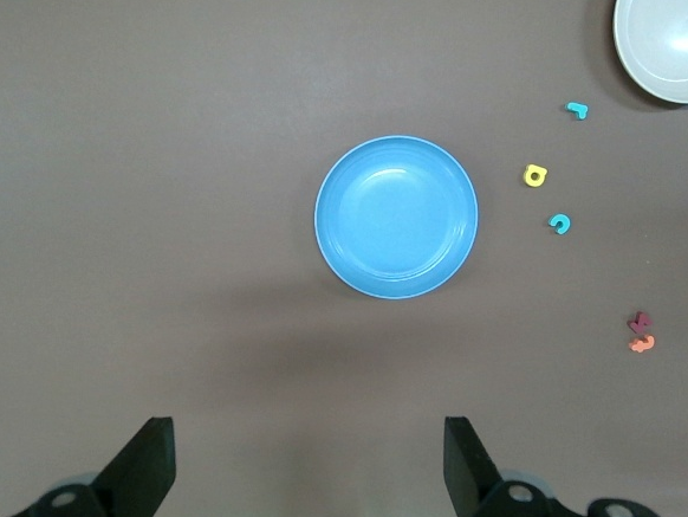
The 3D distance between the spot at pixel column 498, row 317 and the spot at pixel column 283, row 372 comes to 29.3 centimetres.
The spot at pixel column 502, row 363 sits 61.7 centimetres from the camera.
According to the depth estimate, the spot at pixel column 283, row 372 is 60.8 centimetres from the camera.
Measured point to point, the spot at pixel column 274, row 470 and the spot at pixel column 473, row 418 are 28.4 centimetres apart.
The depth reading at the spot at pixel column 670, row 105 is 56.5 centimetres.
